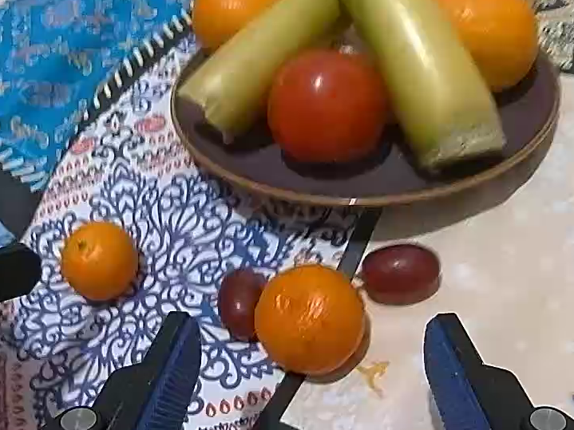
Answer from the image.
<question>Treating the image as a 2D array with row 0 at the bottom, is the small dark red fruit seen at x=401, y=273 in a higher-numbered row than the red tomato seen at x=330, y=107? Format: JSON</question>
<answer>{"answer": "no"}</answer>
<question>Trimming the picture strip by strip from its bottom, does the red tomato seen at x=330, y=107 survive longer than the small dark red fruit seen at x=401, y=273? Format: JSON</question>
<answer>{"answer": "yes"}</answer>
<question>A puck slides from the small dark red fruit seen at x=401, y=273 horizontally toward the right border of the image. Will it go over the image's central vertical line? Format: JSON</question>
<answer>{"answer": "no"}</answer>
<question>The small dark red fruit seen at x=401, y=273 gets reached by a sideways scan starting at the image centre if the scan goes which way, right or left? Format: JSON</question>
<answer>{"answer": "right"}</answer>
